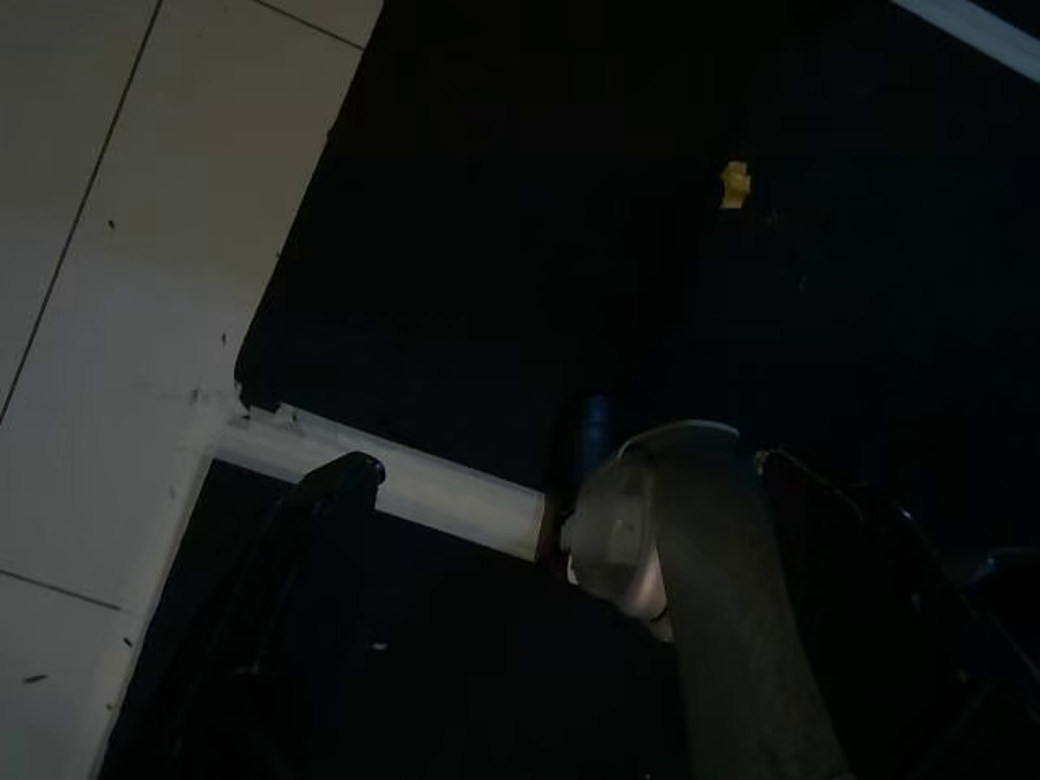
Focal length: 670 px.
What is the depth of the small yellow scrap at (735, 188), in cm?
67.0
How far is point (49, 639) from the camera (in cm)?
62.6
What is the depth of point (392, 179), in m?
0.639
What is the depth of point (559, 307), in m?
0.665
